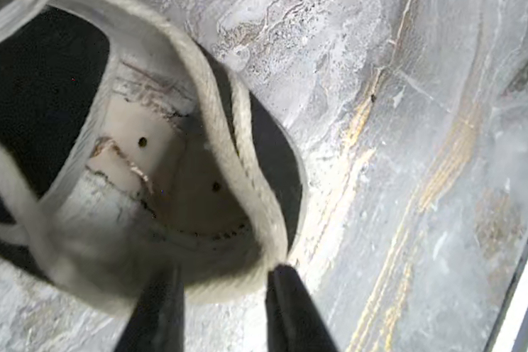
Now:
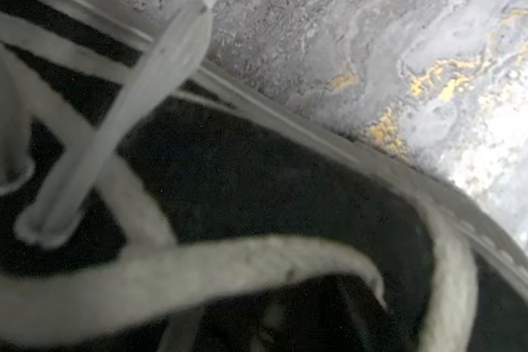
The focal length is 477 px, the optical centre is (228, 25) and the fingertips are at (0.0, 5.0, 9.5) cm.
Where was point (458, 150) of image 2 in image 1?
[250, 76]
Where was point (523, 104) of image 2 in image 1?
[285, 50]
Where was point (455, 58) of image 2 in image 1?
[248, 23]
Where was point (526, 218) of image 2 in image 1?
[287, 116]
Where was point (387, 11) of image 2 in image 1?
out of view
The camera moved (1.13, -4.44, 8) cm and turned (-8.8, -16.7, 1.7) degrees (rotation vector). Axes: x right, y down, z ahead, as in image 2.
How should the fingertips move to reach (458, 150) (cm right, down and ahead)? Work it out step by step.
Same point in image 1: (250, 76)
Lens distortion: small
With the camera's turn undone = (250, 76) rotated by (8.8, 16.7, -1.7) degrees = (396, 0)
Shift in y = 0 - 150 = -150 px
Pixels from centre = 0 - 25 = -25 px
Depth = (focal length * move down - pixels from centre * move ahead) / shift = (477 * (-4.44) - (-25) * 8) / (-150) = (-2117.88 - (-200)) / (-150) = -1917.88 / (-150) = 12.8 cm
Right of the camera ~ 6.2 cm
Down from the camera ~ 3.1 cm
From the fingertips = (right, down, depth) - fingertips = (6.2, 3.1, 12.8) - (0.0, 5.0, 9.5) = (6.2, -1.9, 3.3) cm
Is that point where the fingertips would close? no
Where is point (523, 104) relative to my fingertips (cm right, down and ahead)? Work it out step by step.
Same point in image 1: (285, 50)
Lens distortion: small
With the camera's turn undone = (285, 50) rotated by (8.8, 16.7, -1.7) degrees = (436, -29)
Shift in y = -29 - 104 = -133 px
Pixels from centre = -29 - 25 = -54 px
Depth = (focal length * move down - pixels from centre * move ahead) / shift = (477 * (-4.44) - (-54) * 8) / (-133) = (-2117.88 - (-432)) / (-133) = -1685.88 / (-133) = 12.7 cm
Right of the camera = (x - centre x) * depth / focal length = (523 - 228) * 12.7 / 477 = 7.9 cm
Down from the camera = (y - centre y) * depth / focal length = (104 - 25) * 12.7 / 477 = 2.1 cm
From the fingertips = (right, down, depth) - fingertips = (7.9, 2.1, 12.7) - (0.0, 5.0, 9.5) = (7.9, -2.9, 3.2) cm
Is that point where the fingertips would close? no
